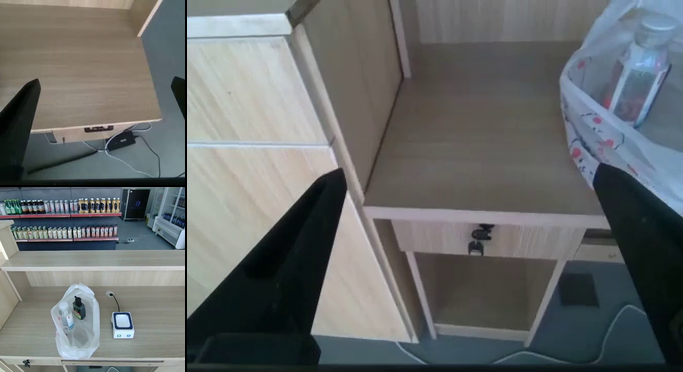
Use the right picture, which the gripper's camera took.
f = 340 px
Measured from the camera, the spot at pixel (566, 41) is 26.5 inches away.
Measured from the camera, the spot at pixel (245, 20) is 11.3 inches away.
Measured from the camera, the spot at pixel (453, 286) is 36.6 inches away.
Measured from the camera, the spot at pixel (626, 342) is 36.3 inches away.
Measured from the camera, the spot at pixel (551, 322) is 38.2 inches away.
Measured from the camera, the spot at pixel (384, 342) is 37.2 inches away.
